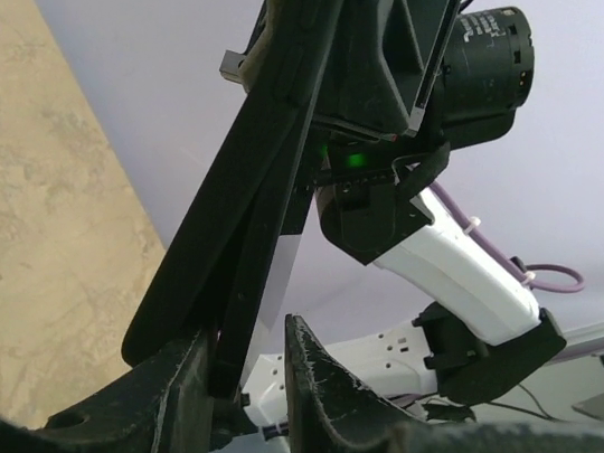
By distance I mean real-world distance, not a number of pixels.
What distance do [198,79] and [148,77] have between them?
76mm

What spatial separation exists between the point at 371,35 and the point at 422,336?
16.13 inches

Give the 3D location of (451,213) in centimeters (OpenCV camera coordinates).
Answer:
(11.8, -1.0, 38.9)

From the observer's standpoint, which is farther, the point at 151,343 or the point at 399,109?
the point at 399,109

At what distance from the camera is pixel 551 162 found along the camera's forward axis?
0.717 metres

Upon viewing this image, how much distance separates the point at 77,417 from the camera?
7.0 cm

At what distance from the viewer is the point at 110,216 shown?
649 mm

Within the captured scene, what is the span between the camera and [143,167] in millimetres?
748

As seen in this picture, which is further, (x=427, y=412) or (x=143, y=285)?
(x=143, y=285)

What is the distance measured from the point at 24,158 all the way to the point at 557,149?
2.316 ft

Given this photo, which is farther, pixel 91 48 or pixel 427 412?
pixel 91 48

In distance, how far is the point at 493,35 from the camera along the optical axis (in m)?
0.253

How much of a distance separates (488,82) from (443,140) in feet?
0.133

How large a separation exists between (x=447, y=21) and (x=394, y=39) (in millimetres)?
33

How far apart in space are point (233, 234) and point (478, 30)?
0.200 meters

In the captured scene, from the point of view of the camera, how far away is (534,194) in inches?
28.84

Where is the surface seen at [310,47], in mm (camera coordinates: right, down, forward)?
(2, -38, 104)

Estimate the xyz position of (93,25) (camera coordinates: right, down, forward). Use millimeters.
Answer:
(-301, -290, 682)

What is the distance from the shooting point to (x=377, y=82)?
13.5 cm

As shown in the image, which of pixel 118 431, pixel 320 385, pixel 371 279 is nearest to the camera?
pixel 118 431

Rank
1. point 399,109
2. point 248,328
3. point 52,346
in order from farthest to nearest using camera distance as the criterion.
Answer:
point 52,346, point 399,109, point 248,328

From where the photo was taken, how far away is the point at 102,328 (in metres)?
0.551

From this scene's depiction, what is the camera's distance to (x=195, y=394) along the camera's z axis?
10.2cm
